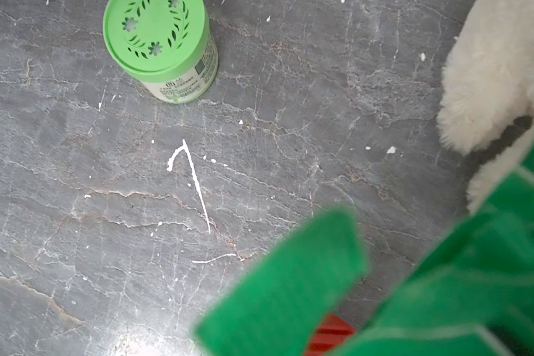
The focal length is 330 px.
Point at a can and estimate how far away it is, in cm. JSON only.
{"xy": [156, 28], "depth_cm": 21.2}
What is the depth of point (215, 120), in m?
0.253
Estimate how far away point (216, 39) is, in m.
0.259
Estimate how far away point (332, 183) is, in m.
0.240
